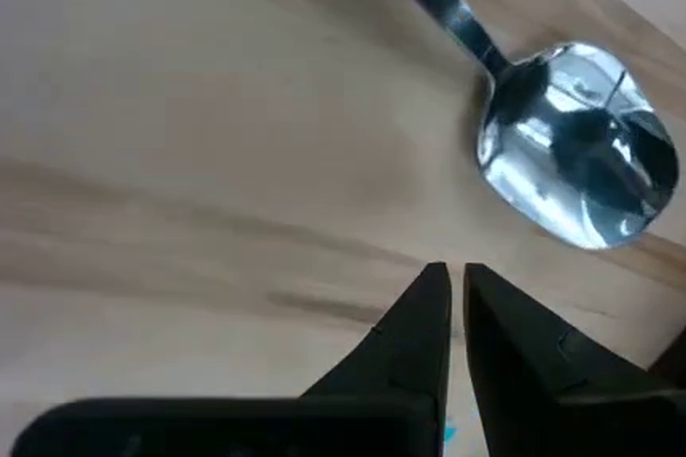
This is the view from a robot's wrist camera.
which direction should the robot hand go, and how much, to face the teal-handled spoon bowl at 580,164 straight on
2.5 centimeters to the right, 2.3 centimeters up
